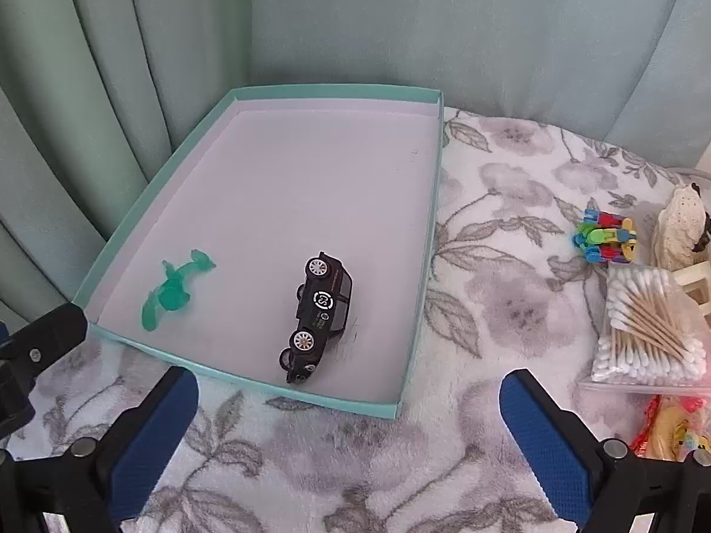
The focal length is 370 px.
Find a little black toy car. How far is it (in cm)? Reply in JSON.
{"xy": [319, 318], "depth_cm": 18.7}
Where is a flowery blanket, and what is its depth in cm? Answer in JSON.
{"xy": [506, 272], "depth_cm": 22.8}
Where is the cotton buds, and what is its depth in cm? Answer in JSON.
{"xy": [648, 340], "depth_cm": 15.0}
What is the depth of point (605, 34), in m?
0.21
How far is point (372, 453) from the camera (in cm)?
17.1
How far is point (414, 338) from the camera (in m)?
0.18
